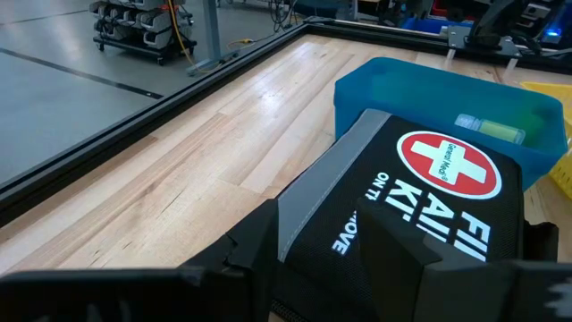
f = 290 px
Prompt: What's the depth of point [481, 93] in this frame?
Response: About 0.303 m.

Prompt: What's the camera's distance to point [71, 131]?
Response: 1.774 m, roughly.

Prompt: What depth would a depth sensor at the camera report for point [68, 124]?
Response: Depth: 1.827 m.

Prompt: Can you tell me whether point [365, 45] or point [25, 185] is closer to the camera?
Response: Point [25, 185] is the nearer one.

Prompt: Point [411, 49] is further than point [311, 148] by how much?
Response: 0.296 m farther.

